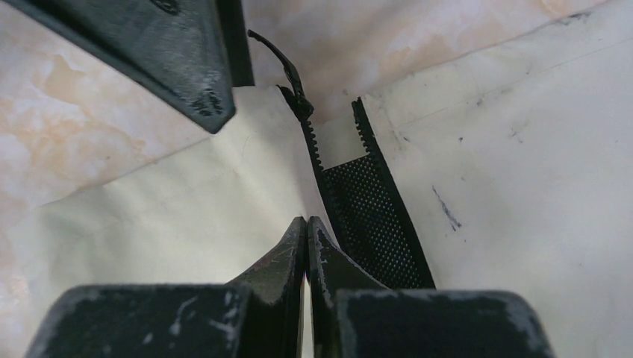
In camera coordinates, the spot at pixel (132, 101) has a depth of 217 mm.
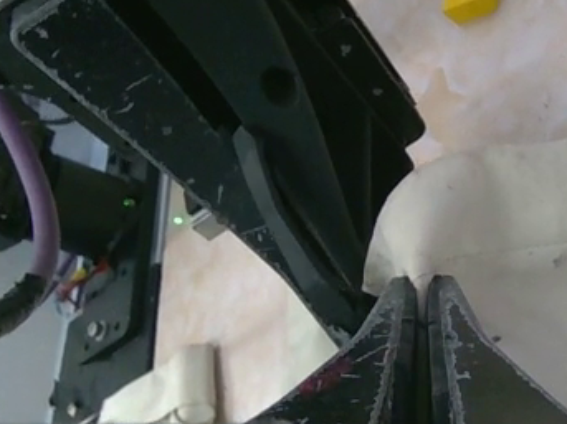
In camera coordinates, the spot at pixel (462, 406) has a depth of 80 mm.
